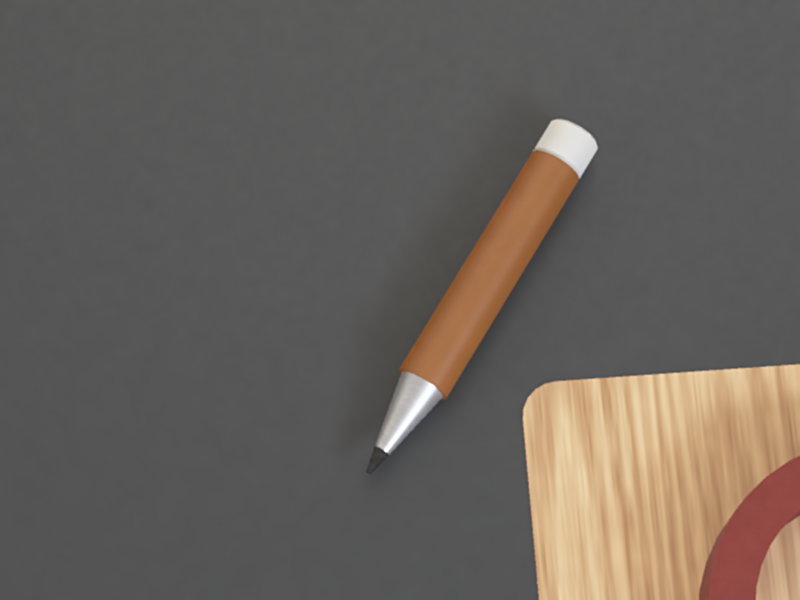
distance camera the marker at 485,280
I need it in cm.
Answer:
Approximately 71 centimetres.
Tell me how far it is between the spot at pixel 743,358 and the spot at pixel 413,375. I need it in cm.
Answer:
Approximately 11 centimetres.
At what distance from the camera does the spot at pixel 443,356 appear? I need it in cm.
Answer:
Approximately 70 centimetres.
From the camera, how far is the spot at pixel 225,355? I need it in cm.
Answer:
Approximately 72 centimetres.
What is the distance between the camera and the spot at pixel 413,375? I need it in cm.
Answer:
Approximately 70 centimetres.
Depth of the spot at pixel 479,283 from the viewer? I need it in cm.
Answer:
Approximately 71 centimetres.
